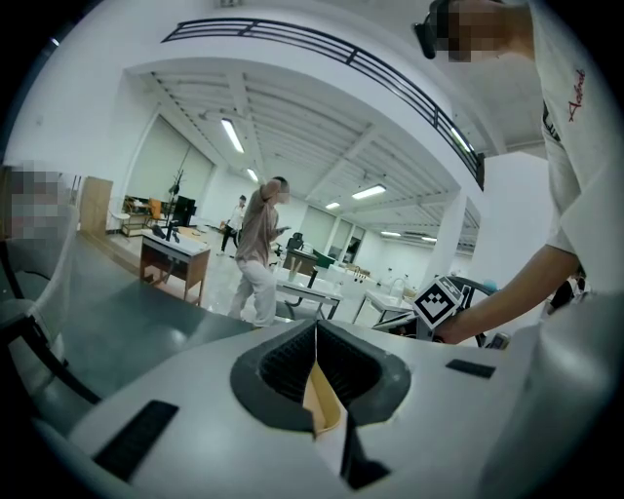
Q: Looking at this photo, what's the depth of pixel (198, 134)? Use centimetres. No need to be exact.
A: It's about 280 cm away.
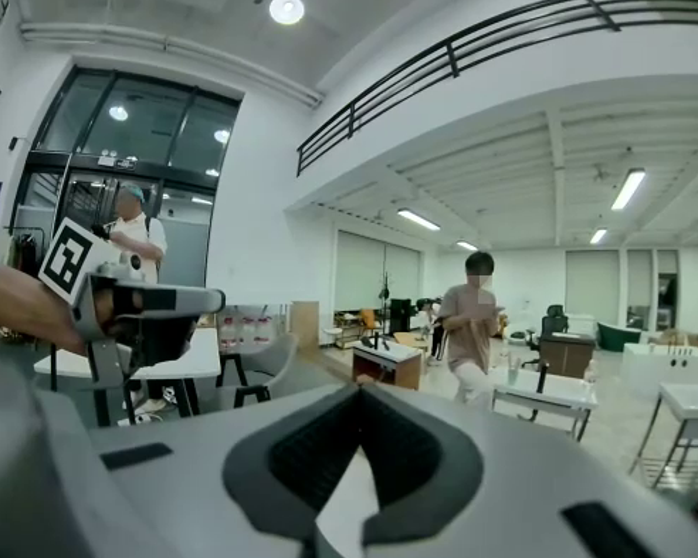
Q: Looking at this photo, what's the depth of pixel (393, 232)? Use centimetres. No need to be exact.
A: It's about 562 cm away.
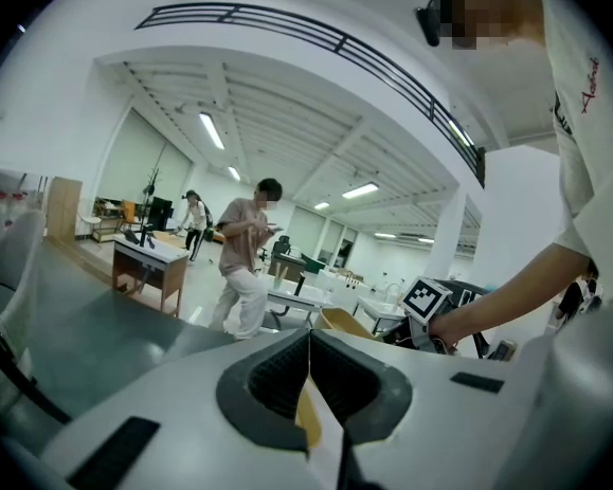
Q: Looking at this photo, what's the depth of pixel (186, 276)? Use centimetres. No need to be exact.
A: It's about 229 cm away.
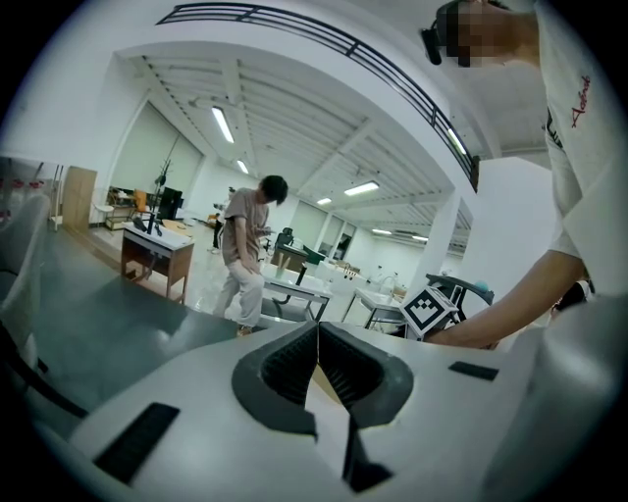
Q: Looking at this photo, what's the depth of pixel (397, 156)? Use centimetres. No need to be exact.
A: It's about 195 cm away.
